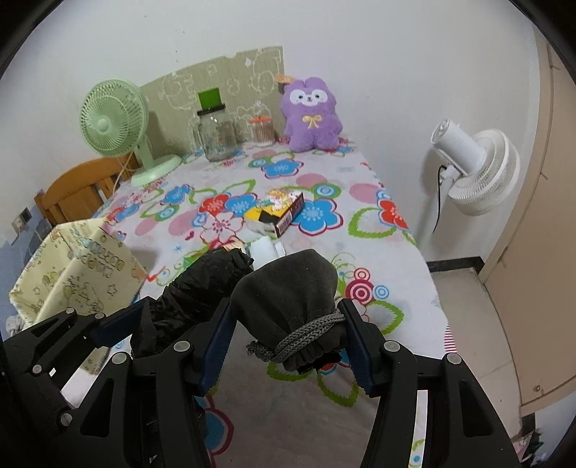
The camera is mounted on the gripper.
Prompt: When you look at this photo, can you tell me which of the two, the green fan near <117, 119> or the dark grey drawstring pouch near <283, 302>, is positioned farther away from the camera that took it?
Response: the green fan

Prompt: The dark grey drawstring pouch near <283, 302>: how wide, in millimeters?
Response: 44 mm

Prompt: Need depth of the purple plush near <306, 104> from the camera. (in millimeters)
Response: 438 mm

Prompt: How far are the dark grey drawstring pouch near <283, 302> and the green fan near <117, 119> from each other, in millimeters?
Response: 554 mm

